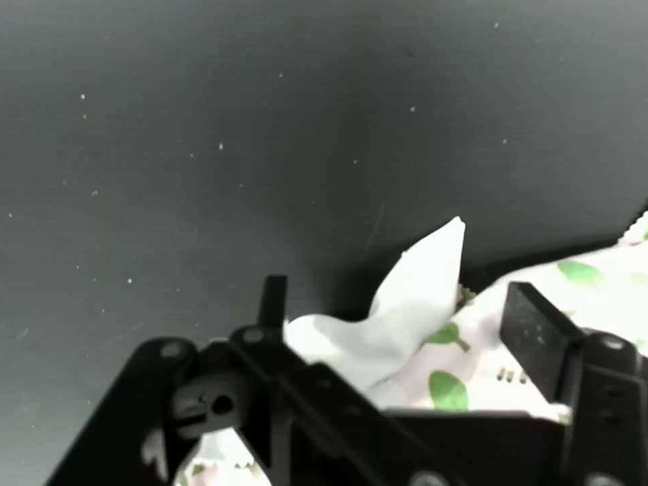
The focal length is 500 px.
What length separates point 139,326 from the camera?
0.721ft

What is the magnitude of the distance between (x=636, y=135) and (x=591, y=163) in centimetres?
1.7

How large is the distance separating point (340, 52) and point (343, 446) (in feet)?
0.444

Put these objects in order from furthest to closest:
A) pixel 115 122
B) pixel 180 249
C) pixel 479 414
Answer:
pixel 180 249
pixel 115 122
pixel 479 414

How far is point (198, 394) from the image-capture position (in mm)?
109

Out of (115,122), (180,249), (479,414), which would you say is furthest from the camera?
(180,249)

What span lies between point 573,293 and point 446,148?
0.072 metres

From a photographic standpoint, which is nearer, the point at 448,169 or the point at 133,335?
the point at 448,169

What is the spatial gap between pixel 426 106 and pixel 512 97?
0.099 feet

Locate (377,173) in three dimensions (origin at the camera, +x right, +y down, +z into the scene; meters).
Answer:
(0.020, -0.026, 0.190)

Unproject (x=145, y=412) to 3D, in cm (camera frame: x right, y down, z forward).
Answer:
(-3.3, 3.1, 9.0)

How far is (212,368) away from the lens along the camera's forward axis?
114 mm

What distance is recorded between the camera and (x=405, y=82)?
0.577ft

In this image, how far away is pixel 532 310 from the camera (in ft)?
0.473

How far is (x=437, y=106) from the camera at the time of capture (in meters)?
0.180

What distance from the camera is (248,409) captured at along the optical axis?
11.7 centimetres

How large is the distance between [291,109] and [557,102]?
95 mm

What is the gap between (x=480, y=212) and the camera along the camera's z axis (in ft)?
0.646

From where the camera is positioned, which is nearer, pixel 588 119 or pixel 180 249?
pixel 588 119

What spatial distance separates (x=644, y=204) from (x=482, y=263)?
2.51 inches

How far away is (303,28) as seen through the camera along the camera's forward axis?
0.552 ft

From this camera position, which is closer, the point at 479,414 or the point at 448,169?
the point at 479,414

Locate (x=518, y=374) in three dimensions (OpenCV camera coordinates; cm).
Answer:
(6.9, 4.7, 17.7)
